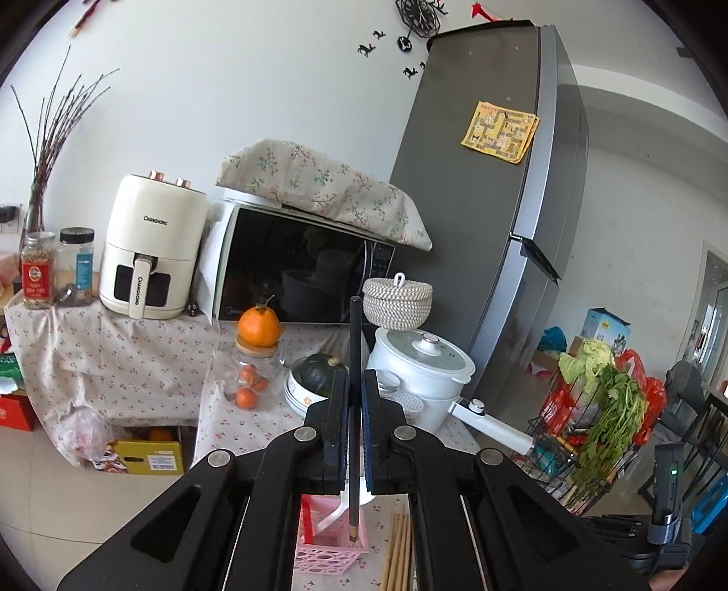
Of pixel (299, 491) and pixel (248, 403), the one with the larger depth is pixel (248, 403).
Of pixel (555, 357) and pixel (332, 478), the one with the larger depth is pixel (555, 357).
Of pixel (476, 150) and pixel (467, 494), the one with the larger depth is pixel (476, 150).
Pixel (506, 108) sits 653 millimeters from the camera.
The distance from pixel (555, 357) to pixel (332, 478) is 2991 millimeters.
Pixel (248, 403) and pixel (467, 494) are 504 millimeters apart.
